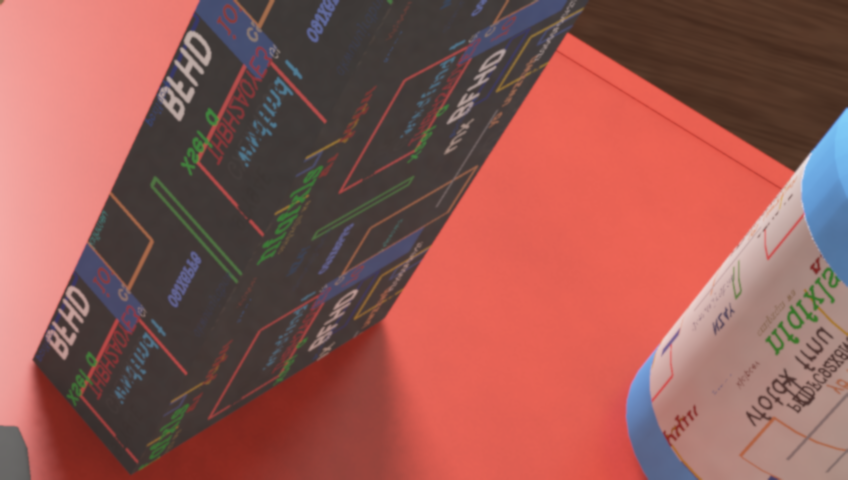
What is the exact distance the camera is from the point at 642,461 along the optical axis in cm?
66.9

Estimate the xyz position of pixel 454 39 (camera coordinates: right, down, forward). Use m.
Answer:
(0.006, -0.042, 0.523)

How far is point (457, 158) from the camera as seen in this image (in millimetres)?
595

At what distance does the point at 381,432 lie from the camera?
25.37 inches

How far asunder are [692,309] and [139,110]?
15.8 centimetres

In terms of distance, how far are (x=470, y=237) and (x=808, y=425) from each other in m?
0.12

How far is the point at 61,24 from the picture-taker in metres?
0.69

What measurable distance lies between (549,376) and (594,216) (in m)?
0.06

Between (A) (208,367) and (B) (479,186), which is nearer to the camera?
(A) (208,367)

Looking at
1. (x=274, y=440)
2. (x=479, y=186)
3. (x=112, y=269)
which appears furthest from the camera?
(x=479, y=186)

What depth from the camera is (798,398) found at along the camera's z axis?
62.0 centimetres

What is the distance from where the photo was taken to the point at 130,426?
1.963ft

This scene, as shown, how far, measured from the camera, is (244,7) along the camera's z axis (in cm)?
50.8

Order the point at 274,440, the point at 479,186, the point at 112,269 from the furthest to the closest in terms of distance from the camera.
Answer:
1. the point at 479,186
2. the point at 274,440
3. the point at 112,269

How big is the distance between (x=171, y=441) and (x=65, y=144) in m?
0.10

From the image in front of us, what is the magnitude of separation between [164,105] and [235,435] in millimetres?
117

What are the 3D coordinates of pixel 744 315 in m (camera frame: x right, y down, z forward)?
(0.080, 0.019, 0.625)

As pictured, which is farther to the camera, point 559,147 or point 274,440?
point 559,147

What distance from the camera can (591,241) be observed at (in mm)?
713

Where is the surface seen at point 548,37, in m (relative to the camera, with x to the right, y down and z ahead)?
(0.028, -0.046, 0.571)

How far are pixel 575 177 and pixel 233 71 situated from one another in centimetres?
22.4

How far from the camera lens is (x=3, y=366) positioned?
0.61 m
